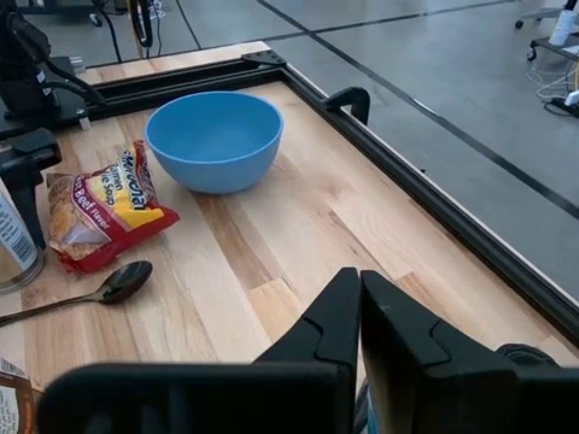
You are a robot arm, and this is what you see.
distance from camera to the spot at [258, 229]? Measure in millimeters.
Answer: 429 mm.
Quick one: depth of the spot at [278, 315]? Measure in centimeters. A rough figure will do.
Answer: 35 cm.
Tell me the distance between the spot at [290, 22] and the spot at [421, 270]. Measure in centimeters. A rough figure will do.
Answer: 363 cm.
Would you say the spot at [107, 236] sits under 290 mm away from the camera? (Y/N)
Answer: N.
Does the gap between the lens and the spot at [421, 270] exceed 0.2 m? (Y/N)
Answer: Y.
